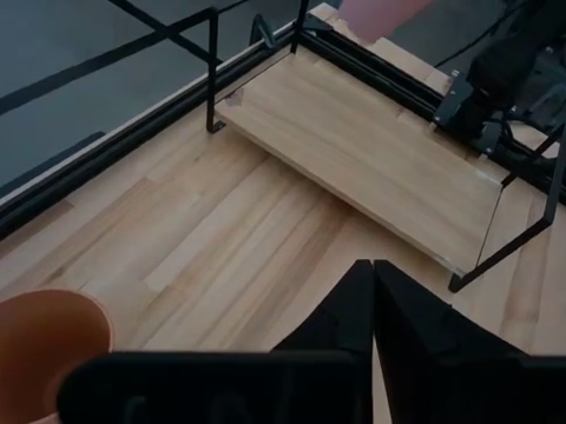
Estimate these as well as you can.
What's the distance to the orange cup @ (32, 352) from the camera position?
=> 0.272 m.
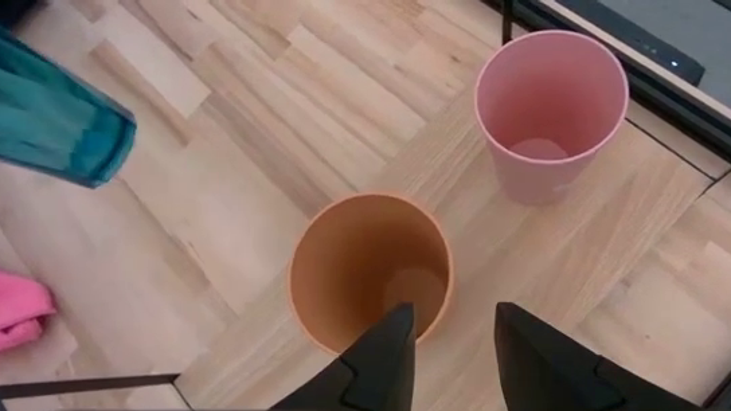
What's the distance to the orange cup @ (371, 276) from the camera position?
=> 0.307 m.
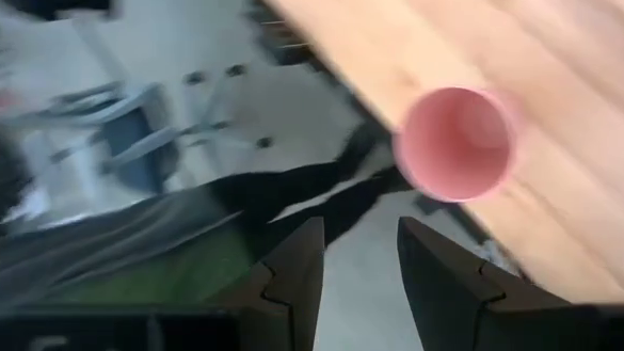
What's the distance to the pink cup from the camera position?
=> 0.302 m.
